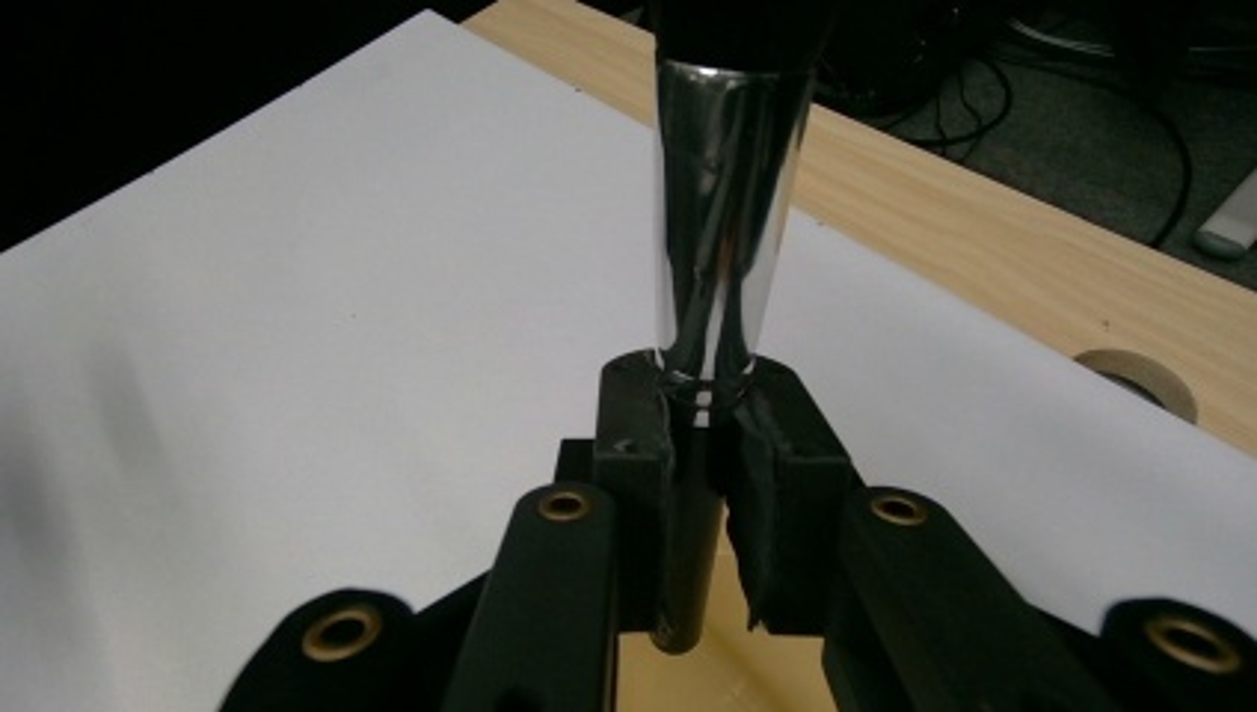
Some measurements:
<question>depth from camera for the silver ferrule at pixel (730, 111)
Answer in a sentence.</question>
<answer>The distance between the lens and the silver ferrule at pixel (730, 111) is 65mm.</answer>
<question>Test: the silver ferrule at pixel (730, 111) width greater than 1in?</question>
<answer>no</answer>
